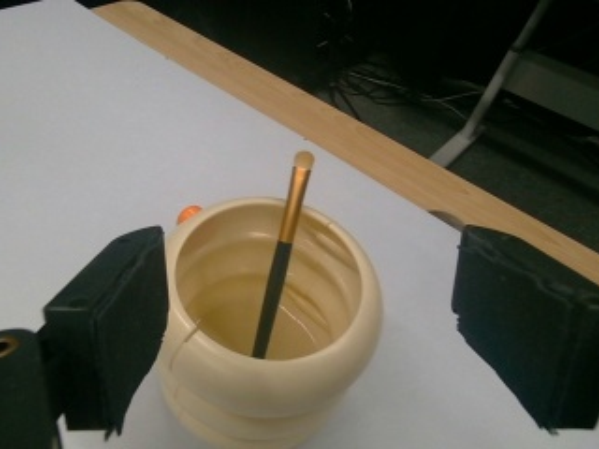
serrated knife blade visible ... no
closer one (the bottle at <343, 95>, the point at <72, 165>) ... no bottle in view
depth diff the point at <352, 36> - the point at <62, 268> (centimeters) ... 153.6
